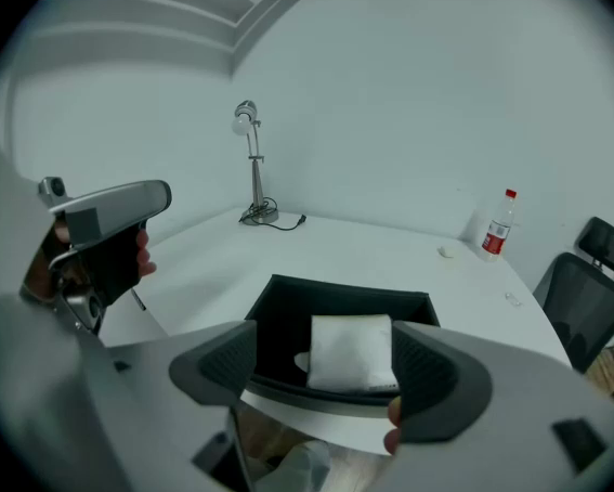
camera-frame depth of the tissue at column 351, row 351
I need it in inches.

5.9 inches.

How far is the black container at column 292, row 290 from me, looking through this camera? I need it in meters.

0.212 meters.

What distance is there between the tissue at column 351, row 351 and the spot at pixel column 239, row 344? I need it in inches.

5.1 inches.

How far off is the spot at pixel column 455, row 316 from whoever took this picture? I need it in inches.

8.7 inches.

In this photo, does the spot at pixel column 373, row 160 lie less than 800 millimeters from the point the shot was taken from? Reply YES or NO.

YES.

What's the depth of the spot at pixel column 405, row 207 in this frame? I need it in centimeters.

51.4 centimeters.

